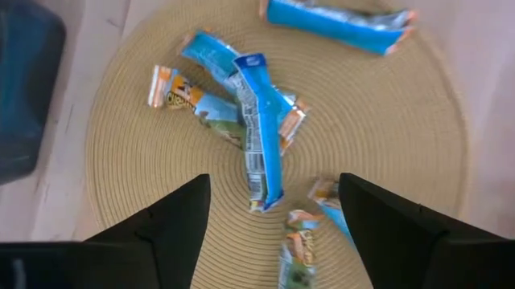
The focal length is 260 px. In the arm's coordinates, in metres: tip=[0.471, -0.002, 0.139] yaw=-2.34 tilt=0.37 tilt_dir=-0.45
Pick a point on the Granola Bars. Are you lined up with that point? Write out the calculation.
Granola Bars: pixel (261, 128)
Where the gripper would land: (285, 160)
Offset right in the picture ≈ -0.017 m
Offset up in the picture ≈ 0.029 m
Picture right, in the arm's axes = (cos(yaw), sin(yaw)) = (cos(-2.34), sin(-2.34)) = (-0.696, -0.718)
Picture up, in the arm's axes = (-sin(yaw), cos(yaw)) = (0.718, -0.696)
Move = offset right × picture right + offset up × picture up = -0.017 × (-0.696, -0.718) + 0.029 × (0.718, -0.696) = (0.033, -0.008) m
Goal = tip + move = (0.471, -0.002) + (0.033, -0.008) = (0.504, -0.010) m
Distance to move = √(0.033² + (-0.008)²) = 0.034 m
Lined up (within 0.02 m)? 0.034 ≥ 0.02, so no
